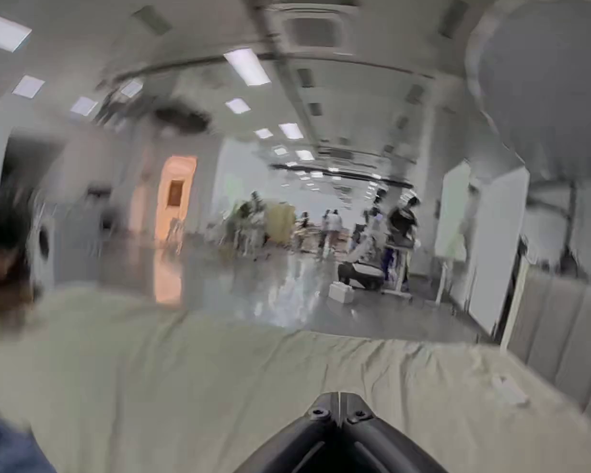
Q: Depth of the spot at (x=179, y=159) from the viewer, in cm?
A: The spot at (x=179, y=159) appears at a camera distance of 672.3 cm.
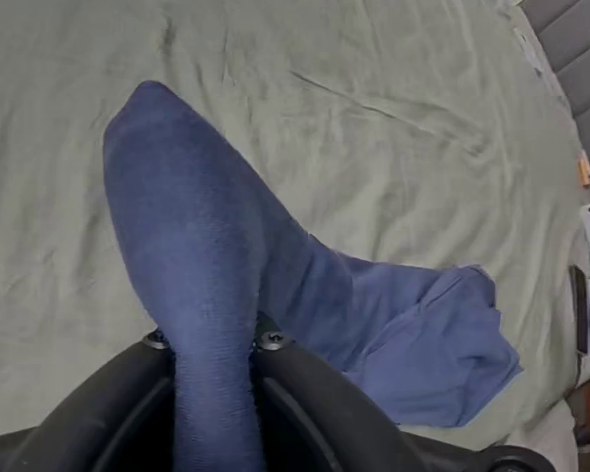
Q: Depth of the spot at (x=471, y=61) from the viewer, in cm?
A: The spot at (x=471, y=61) appears at a camera distance of 64.0 cm.
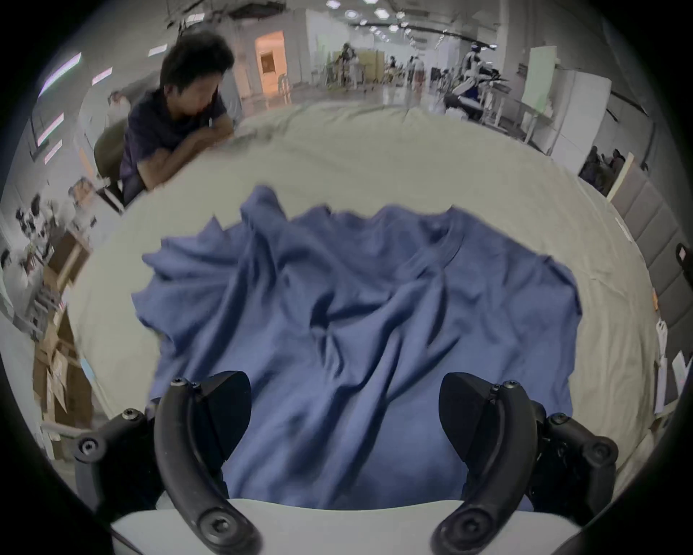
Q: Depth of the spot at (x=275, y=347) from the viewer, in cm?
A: The spot at (x=275, y=347) appears at a camera distance of 14.8 cm.
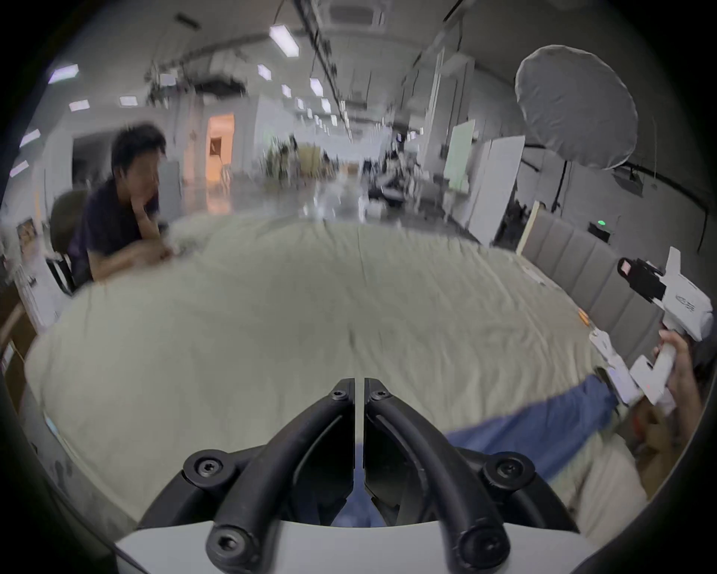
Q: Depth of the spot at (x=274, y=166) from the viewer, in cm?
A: The spot at (x=274, y=166) appears at a camera distance of 525.1 cm.
